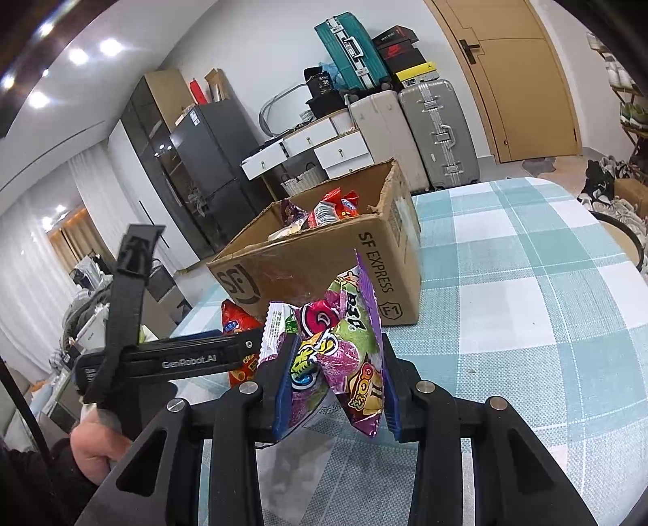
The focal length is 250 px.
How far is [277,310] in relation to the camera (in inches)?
5.09

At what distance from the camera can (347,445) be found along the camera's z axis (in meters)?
0.142

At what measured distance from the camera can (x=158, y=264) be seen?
1.627m

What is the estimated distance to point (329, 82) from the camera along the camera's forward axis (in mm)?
1291

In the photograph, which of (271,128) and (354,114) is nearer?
(354,114)

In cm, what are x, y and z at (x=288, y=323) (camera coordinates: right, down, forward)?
(-2.3, 2.2, 12.2)

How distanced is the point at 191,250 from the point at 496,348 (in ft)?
10.870

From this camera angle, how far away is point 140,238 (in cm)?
13.6

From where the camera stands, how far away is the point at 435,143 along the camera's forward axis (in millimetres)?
1242

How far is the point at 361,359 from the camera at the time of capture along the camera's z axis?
98 millimetres

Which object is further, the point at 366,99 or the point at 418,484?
the point at 366,99

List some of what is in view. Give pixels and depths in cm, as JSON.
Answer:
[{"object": "purple snack packet", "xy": [348, 352], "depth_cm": 9.9}, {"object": "red packet", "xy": [239, 324], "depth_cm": 21.1}]

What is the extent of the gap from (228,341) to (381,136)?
5.110 ft

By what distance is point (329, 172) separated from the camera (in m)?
1.632

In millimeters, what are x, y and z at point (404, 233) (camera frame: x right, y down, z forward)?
(56, -38, 194)

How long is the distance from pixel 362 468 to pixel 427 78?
5.785ft

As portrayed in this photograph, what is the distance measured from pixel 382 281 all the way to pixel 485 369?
97 mm

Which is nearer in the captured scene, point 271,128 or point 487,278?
point 487,278
